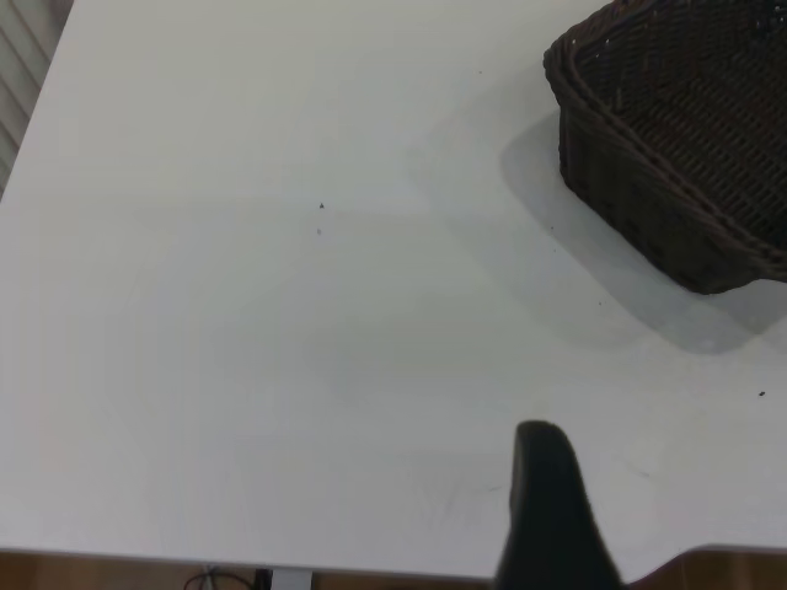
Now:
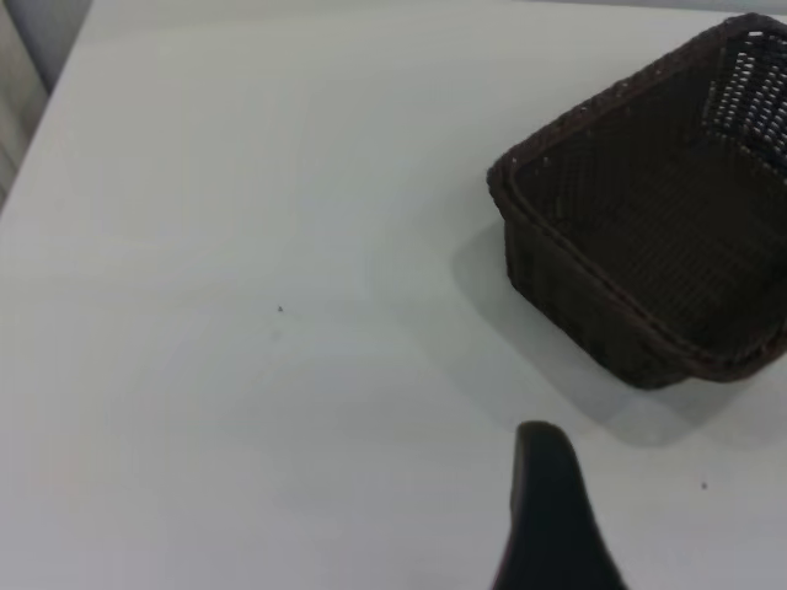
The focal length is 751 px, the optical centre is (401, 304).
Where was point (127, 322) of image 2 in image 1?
[165, 220]
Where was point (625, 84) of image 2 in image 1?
out of view
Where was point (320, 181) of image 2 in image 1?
[361, 72]
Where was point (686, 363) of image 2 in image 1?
[755, 262]
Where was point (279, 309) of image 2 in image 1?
[320, 207]
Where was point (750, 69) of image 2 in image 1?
out of view
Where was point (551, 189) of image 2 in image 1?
[612, 77]
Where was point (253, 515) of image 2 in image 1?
[296, 414]
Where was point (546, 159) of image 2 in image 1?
[608, 41]
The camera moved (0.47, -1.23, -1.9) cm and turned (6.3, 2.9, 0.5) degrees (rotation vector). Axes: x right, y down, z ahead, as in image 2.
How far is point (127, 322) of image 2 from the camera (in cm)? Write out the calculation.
In image 1: (165, 220)
Lens distortion: small
Corrected for the turn = (165, 220) rotated by (-6.3, -2.9, -0.5) degrees = (124, 304)
Disparity in y = 304 - 322 = -18 px
Pixels from centre = 304 - 304 = 0 px
Depth = (focal length * move down - pixels from centre * move ahead) / disparity = (751 * (-1.23) - 0 * (-1.9)) / (-18) = (-923.73 - 0) / (-18) = -923.73 / (-18) = 51.3 cm
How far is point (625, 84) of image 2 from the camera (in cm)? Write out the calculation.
In image 1: out of view, so can't triangulate
Depth ~ 51.2 cm
